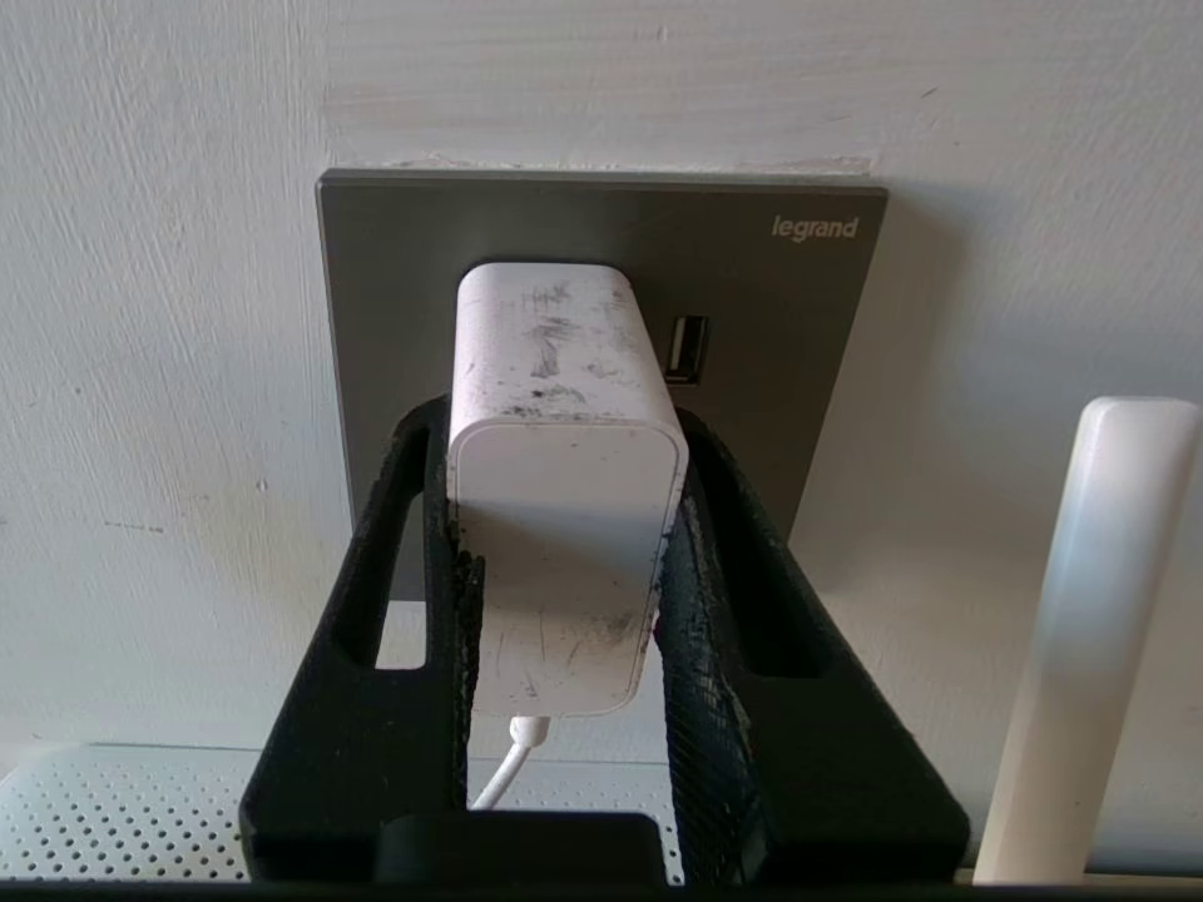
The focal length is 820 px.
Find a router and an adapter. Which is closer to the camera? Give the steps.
Router: at (105, 816), depth ≈ 21.3 cm
Adapter: at (563, 489), depth ≈ 9.9 cm
Depths: 9.9 < 21.3
Closer: adapter
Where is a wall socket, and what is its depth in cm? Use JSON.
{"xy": [756, 315], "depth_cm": 12.9}
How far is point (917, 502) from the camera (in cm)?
16.7
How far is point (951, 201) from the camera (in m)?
0.13
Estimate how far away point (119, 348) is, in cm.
15.6
